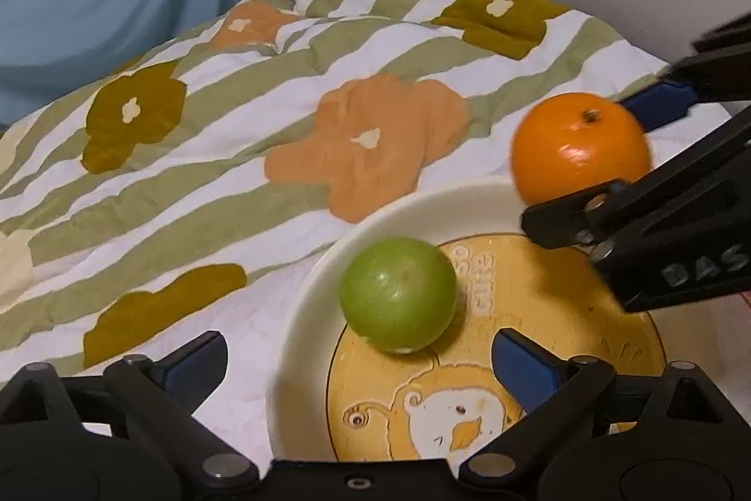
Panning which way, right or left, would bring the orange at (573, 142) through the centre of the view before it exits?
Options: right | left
right
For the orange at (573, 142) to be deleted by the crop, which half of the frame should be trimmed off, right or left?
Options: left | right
right
